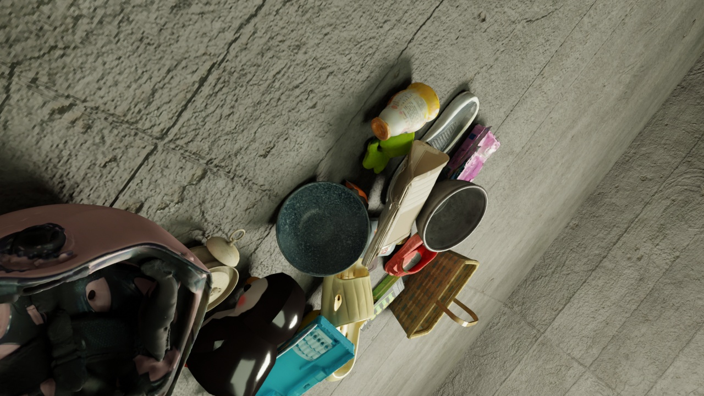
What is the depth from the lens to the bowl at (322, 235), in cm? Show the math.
Opposite edges: (322, 181), (322, 277)
Physical size across the view ≈ 14.1 cm
Size in pixels = 277 − 181 = 96 px
Focal length ≈ 500 px
Depth = focal length × physical size / size in pixels = 500 × 14.1 / 96 = 73.4 cm
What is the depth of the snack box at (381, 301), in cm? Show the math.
Opposite edges: (403, 281), (362, 325)
Physical size across the view ≈ 14.2 cm
Size in pixels = √((403 − 362)² + (325 − 281)²) = 60 px
Depth = focal length × physical size / size in pixels = 500 × 14.2 / 60 = 118.3 cm
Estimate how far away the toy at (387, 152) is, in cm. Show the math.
Opposite edges: (363, 167), (414, 132)
Physical size across the view ≈ 9.7 cm
Size in pixels = √((414 − 363)² + (167 − 132)²) = 62 px
Depth = focal length × physical size / size in pixels = 500 × 9.7 / 62 = 78.2 cm
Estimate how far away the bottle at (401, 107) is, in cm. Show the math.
Opposite edges: (374, 135), (435, 92)
Physical size across the view ≈ 10.9 cm
Size in pixels = √((435 − 374)² + (135 − 92)²) = 75 px
Depth = focal length × physical size / size in pixels = 500 × 10.9 / 75 = 72.7 cm
